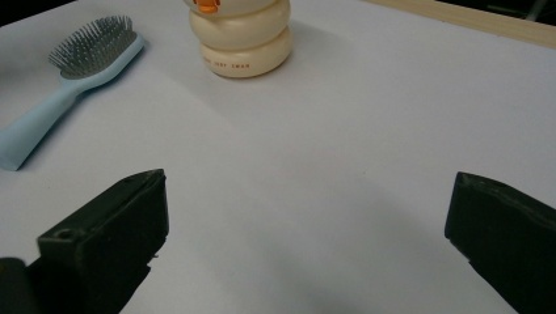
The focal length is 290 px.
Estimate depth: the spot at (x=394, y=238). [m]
0.178 m
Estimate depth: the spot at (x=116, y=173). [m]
0.241 m
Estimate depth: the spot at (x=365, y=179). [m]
0.207 m
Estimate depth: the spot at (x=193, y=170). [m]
0.233 m
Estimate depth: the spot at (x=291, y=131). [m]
0.247 m
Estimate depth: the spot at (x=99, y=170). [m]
0.245 m
